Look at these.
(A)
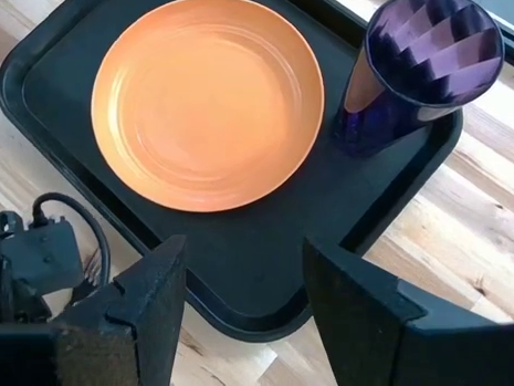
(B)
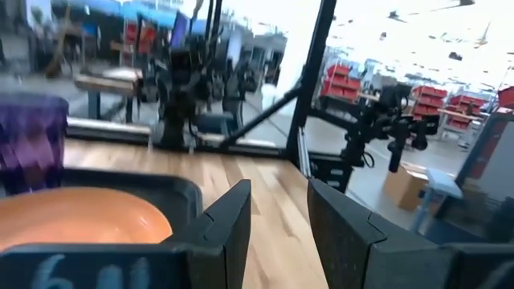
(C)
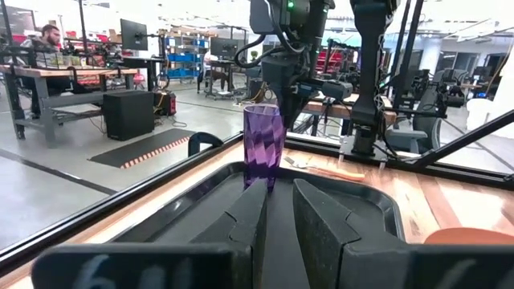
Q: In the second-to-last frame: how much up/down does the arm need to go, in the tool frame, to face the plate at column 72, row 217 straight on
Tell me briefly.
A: Looks like 16.6 cm down.
